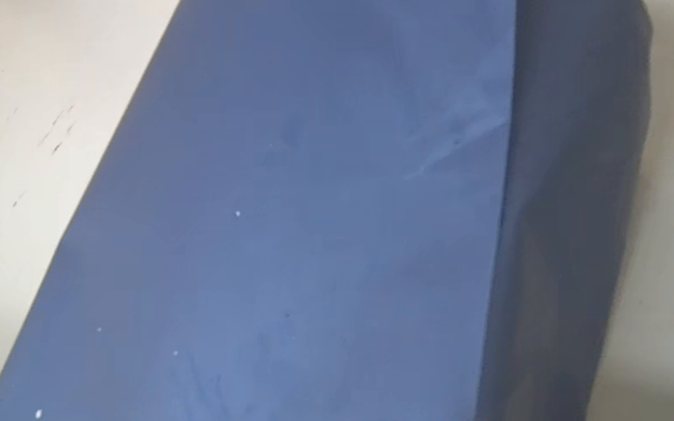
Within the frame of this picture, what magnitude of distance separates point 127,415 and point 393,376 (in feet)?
0.198

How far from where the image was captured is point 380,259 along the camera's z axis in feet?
0.337

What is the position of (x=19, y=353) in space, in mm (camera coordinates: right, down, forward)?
(-85, 36, 150)

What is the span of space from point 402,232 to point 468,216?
1.2 cm

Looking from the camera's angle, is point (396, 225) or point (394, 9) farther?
point (394, 9)

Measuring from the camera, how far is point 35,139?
15.80 inches

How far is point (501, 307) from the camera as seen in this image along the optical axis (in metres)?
0.091

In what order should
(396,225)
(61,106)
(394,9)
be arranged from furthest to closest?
1. (61,106)
2. (394,9)
3. (396,225)

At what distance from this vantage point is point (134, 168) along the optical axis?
15.6 centimetres

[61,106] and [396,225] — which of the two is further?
[61,106]

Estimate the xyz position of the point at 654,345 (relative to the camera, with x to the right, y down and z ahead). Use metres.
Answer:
(0.078, 0.032, 0.142)

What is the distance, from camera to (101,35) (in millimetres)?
427

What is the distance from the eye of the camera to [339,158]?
0.118 metres

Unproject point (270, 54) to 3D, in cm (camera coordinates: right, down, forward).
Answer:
(-1.6, -3.4, 14.6)

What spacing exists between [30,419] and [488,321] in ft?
0.373

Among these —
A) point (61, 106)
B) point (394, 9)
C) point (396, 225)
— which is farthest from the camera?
point (61, 106)

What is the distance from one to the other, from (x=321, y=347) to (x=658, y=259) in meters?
0.101

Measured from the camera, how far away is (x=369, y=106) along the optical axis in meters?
0.121

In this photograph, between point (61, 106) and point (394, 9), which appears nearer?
point (394, 9)

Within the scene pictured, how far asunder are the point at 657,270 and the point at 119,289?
135mm

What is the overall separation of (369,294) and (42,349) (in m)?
0.095

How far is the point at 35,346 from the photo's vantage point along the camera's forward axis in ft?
0.481

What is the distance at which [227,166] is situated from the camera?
13.5cm
